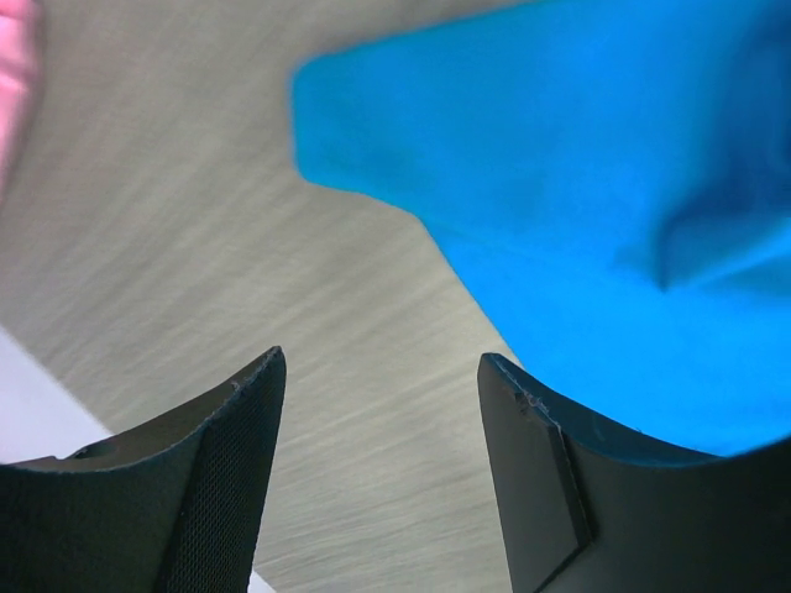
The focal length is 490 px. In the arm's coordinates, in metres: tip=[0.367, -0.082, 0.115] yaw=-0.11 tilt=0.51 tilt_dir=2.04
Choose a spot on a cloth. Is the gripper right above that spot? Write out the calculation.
Cloth: pixel (588, 151)
Going straight down, the gripper lands at: (446, 251)
Error right in the image ≈ 0.057 m
Error up in the image ≈ 0.050 m
Image right, in the arm's axes = (cos(yaw), sin(yaw)) = (cos(-0.11), sin(-0.11)) = (0.994, -0.110)
Image up, in the arm's axes = (-sin(yaw), cos(yaw)) = (0.110, 0.994)
Move = error right × image right + error up × image up = 0.057 × (0.994, -0.110) + 0.050 × (0.110, 0.994) = (0.062, 0.043) m
New position = tip + move = (0.367, -0.082) + (0.062, 0.043) = (0.429, -0.039) m
Distance to move = √(0.062² + 0.043²) = 0.075 m
Lined up (within 0.02 m)? 0.075 ≥ 0.02, so no
